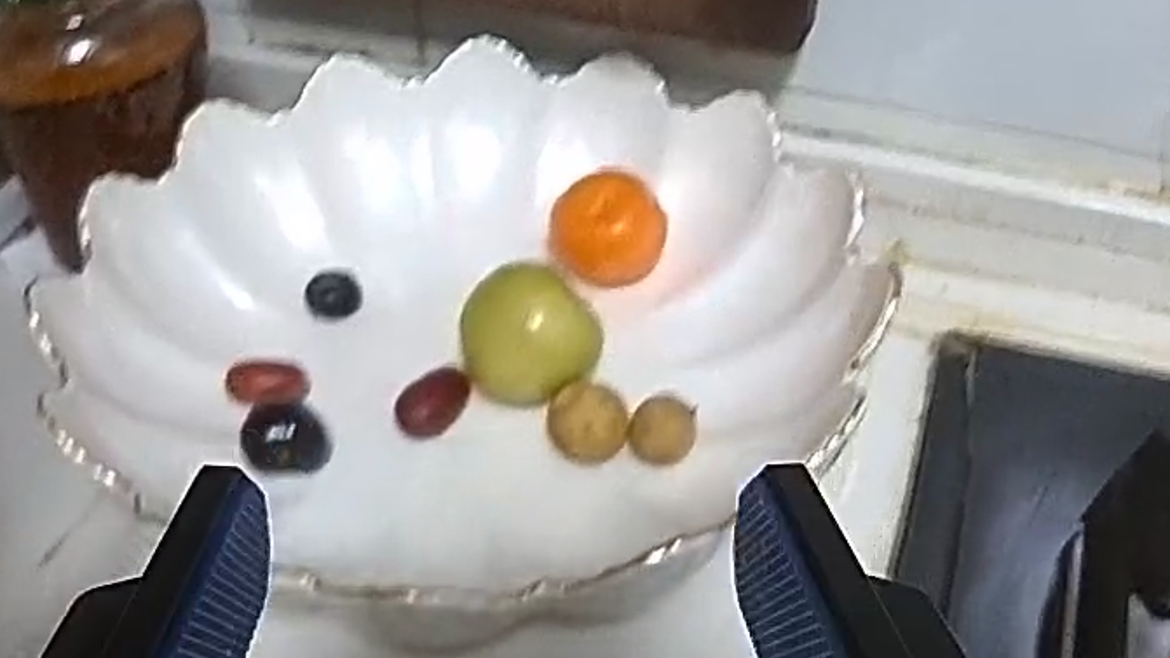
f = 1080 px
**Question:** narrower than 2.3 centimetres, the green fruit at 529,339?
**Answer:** Nope

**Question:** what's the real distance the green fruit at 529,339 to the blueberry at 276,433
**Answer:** 8.7 centimetres

